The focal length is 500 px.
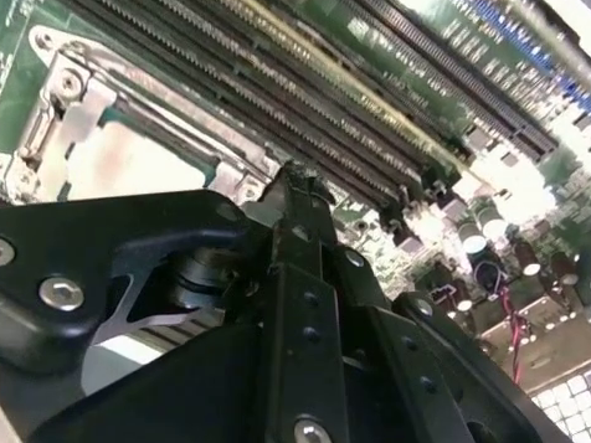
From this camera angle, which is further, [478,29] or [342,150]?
[342,150]

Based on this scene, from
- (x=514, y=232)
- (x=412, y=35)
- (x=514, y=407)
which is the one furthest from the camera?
(x=514, y=232)

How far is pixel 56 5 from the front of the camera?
0.142m

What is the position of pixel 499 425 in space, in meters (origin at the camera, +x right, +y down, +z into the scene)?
(0.038, 0.038, 0.093)

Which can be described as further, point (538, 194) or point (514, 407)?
point (538, 194)

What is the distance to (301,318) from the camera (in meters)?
0.085

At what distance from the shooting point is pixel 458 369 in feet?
0.339

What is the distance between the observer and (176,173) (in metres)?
0.169

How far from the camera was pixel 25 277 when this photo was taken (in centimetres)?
6.7

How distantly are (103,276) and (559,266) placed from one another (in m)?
0.176

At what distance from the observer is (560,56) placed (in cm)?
7.9

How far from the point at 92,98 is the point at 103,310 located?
10.4cm

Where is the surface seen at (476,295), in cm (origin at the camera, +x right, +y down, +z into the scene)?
(7.5, 3.1, 21.1)

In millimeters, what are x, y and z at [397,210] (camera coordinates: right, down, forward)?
(35, -4, 174)

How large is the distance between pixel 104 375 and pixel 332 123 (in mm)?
155

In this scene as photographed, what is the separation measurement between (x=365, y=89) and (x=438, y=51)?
0.025m

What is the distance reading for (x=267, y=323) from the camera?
8.4cm

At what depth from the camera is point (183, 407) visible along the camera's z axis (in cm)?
6.5

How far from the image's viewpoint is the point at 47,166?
0.169 meters

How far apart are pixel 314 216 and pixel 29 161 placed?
0.107 m

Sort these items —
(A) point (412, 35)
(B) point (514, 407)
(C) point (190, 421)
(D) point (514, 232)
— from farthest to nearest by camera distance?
1. (D) point (514, 232)
2. (A) point (412, 35)
3. (B) point (514, 407)
4. (C) point (190, 421)

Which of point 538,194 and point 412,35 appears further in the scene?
point 538,194

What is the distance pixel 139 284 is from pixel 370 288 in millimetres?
52
